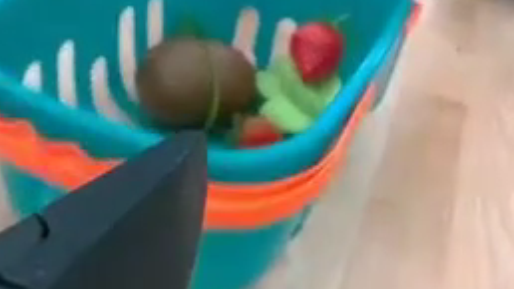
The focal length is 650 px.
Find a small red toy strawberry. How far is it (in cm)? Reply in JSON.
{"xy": [315, 38], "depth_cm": 35.9}
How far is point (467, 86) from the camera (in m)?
0.493
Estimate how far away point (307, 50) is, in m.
0.359
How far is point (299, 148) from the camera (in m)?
0.220
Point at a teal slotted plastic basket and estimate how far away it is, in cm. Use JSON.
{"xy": [58, 32], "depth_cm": 31.1}
